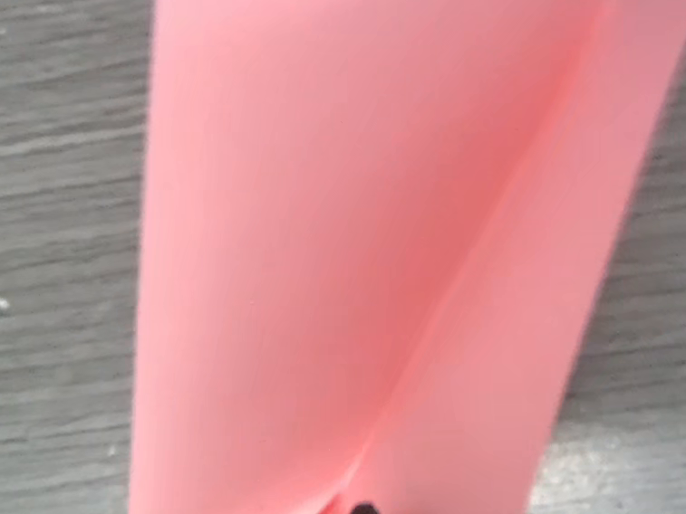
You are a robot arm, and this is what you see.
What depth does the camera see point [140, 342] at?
127 mm.

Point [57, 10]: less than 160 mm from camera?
Yep.

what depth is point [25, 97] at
121 mm.

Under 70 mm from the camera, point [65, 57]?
Nope.

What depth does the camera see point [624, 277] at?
110 mm.

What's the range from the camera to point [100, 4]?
115 mm.

